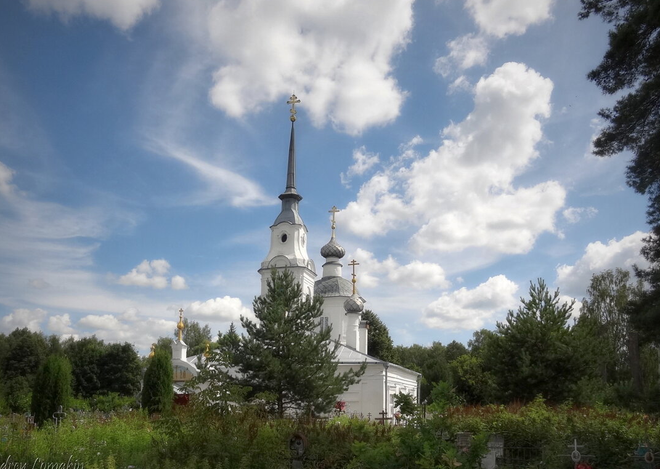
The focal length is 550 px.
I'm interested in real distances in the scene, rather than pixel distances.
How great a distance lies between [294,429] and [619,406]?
5790 mm

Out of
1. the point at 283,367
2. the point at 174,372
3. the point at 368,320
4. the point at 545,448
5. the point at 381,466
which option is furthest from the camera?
the point at 368,320

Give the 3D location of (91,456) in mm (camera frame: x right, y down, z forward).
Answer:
(-3820, 3558, 8837)

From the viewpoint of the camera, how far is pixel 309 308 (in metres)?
18.2

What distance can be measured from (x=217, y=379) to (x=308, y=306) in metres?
9.41

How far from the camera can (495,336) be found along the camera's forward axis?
19764 mm

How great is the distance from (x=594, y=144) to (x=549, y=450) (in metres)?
5.35

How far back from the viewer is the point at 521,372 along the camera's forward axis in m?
18.3

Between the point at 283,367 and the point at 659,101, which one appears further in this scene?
the point at 283,367

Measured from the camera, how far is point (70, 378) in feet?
65.2

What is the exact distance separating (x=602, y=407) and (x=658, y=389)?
5756 millimetres

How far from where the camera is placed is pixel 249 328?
17.8 m

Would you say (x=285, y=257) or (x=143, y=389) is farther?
(x=285, y=257)

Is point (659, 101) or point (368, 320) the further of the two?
point (368, 320)

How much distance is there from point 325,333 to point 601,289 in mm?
22964

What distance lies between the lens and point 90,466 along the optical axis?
7474 mm

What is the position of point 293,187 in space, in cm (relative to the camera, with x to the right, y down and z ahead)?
(-254, -323, 3788)

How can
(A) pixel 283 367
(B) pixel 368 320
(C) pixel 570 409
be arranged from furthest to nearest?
1. (B) pixel 368 320
2. (A) pixel 283 367
3. (C) pixel 570 409

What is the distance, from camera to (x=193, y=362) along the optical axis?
3492 centimetres

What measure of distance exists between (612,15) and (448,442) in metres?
7.44

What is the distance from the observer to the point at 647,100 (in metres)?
8.89

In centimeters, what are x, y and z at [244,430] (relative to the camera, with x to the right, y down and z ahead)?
(-129, 297, 838)

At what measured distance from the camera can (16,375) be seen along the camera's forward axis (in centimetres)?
4146
